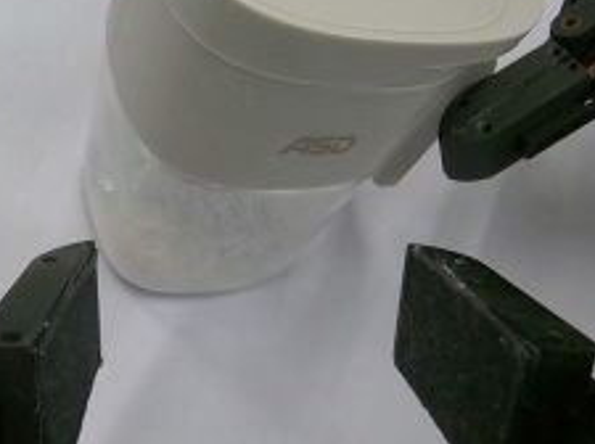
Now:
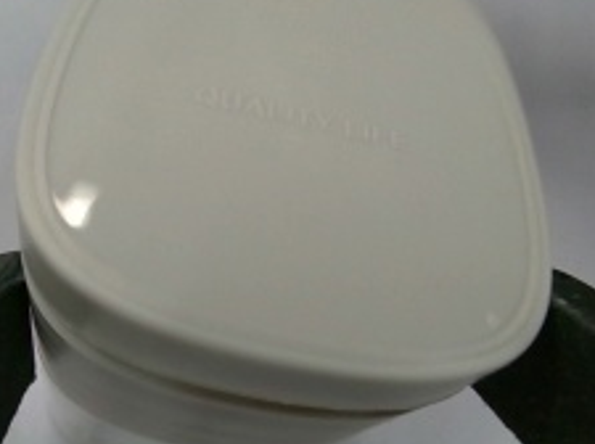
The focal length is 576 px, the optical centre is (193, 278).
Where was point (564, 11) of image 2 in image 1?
hidden
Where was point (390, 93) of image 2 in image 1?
out of view
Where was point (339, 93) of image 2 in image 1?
out of view
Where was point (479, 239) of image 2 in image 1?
out of view
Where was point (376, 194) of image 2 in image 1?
out of view
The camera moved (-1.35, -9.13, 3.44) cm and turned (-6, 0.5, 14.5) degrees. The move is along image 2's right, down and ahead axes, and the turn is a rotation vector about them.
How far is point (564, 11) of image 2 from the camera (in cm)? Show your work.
In image 1: hidden, so can't triangulate
Estimated depth ≈ 28.1 cm
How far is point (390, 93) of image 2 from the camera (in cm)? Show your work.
In image 1: out of view, so can't triangulate
Estimated depth ≈ 7.5 cm
